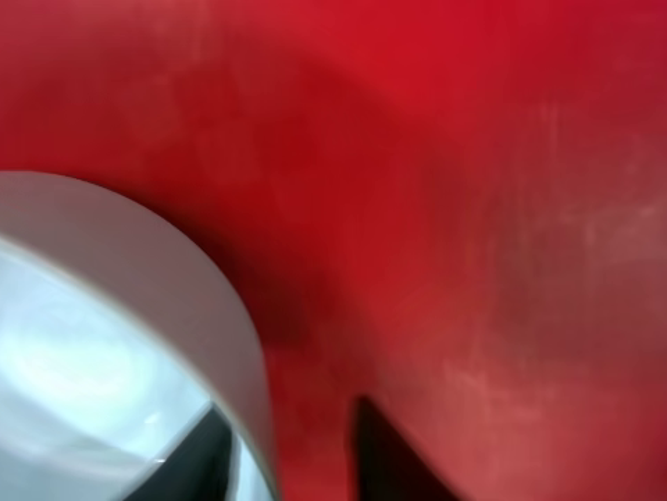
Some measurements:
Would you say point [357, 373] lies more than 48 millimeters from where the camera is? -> Yep
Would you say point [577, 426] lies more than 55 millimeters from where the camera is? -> Yep
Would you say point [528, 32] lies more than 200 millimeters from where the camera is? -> Nope
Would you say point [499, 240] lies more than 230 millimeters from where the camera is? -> Nope
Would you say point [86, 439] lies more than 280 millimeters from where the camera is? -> Nope
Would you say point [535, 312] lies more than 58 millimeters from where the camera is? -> Yep
